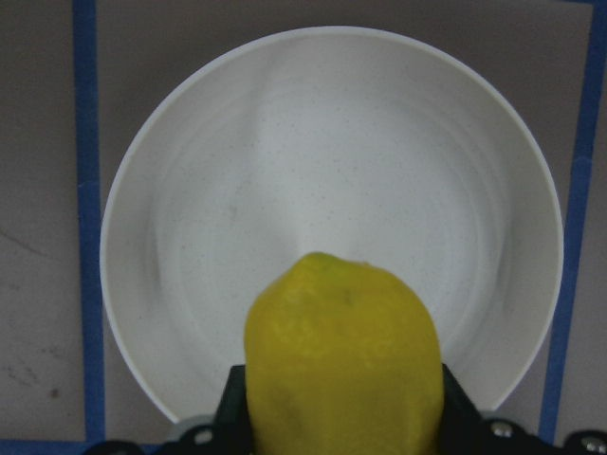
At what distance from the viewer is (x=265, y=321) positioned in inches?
5.02

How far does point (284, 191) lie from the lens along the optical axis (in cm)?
20.3

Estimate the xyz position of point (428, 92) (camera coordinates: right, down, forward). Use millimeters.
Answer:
(53, -58, 191)

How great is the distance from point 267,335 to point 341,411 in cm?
2.9

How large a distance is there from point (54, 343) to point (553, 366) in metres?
0.251

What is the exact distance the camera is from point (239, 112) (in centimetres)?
19.2

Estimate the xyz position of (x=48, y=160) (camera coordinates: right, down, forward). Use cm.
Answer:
(-11.6, -3.0, 19.8)

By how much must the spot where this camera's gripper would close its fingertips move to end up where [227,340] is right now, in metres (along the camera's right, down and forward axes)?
(-0.049, -0.003, 0.052)

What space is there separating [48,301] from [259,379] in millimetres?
138

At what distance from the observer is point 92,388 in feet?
0.710

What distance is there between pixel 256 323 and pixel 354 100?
113mm

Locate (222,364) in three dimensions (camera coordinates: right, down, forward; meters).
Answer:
(-0.040, 0.066, 0.212)

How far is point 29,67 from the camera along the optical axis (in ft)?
0.628

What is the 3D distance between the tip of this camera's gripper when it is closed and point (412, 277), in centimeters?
7.5

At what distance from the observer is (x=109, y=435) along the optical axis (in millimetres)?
221

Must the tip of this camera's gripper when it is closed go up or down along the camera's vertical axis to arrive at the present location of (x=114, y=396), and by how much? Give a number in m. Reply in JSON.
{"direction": "down", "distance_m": 0.026}

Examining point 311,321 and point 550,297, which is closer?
point 311,321

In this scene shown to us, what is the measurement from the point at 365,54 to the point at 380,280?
98 mm

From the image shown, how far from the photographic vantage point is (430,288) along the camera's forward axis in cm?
21.5

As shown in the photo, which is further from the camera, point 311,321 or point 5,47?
point 5,47

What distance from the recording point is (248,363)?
0.130 meters

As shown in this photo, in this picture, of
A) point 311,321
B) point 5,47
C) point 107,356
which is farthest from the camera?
point 107,356

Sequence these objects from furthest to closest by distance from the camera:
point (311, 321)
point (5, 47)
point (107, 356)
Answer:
point (107, 356), point (5, 47), point (311, 321)

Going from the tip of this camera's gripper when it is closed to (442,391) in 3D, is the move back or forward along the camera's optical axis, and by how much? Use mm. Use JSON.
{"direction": "back", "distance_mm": 28}

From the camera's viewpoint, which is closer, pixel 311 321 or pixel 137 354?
pixel 311 321

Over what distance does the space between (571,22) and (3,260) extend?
0.935ft

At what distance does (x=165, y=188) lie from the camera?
0.193m
